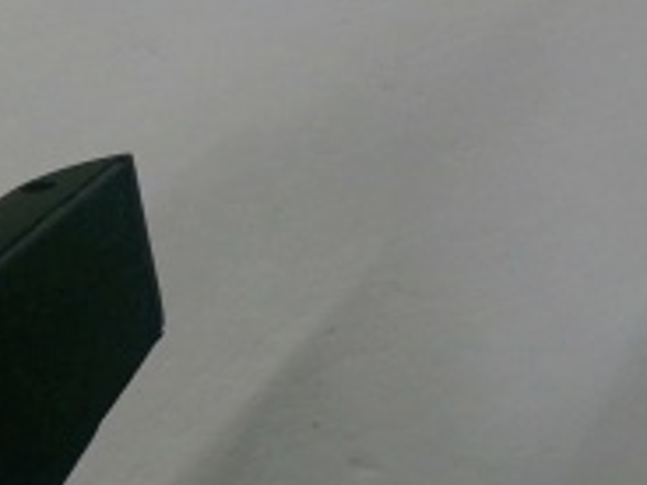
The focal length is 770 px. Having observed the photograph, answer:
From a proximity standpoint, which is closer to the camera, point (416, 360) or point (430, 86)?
point (416, 360)

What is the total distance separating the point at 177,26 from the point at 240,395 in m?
0.085

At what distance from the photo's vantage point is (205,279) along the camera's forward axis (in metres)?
0.138

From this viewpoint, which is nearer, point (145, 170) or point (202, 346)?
point (202, 346)

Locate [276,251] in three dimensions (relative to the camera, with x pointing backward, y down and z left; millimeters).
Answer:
(-137, 1, 8)

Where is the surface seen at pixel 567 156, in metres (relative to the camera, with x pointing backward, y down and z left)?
(-0.132, -0.015, -0.044)

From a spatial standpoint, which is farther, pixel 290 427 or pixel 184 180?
pixel 184 180

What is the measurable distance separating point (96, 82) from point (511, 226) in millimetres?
92

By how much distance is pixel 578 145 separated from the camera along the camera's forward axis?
0.434 feet

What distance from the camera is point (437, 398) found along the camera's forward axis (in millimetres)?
118

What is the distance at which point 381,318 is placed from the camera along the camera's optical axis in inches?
4.98

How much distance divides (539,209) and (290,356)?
0.160 feet

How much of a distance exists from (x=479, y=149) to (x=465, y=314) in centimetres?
3.3

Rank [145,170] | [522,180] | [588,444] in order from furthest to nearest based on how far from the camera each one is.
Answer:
[145,170], [522,180], [588,444]

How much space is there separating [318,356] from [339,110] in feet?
0.163

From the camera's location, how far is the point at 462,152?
0.138 meters

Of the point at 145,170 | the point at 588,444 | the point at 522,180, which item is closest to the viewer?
the point at 588,444

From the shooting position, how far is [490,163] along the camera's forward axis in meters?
0.135

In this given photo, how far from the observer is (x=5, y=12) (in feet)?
0.606

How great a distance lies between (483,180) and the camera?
13.4 cm

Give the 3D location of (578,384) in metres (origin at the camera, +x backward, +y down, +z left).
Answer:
(-0.113, 0.022, -0.039)

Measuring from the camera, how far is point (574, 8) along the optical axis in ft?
0.484
